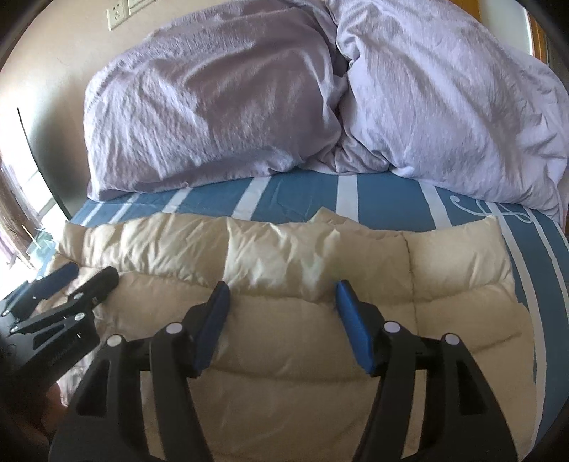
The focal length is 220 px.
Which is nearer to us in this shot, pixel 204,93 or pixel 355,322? pixel 355,322
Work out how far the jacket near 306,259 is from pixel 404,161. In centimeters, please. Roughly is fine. 24
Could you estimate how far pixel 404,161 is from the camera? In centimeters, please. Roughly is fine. 26
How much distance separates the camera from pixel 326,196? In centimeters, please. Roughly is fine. 28
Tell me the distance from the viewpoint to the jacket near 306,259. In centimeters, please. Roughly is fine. 11
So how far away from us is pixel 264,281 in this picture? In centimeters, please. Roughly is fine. 11
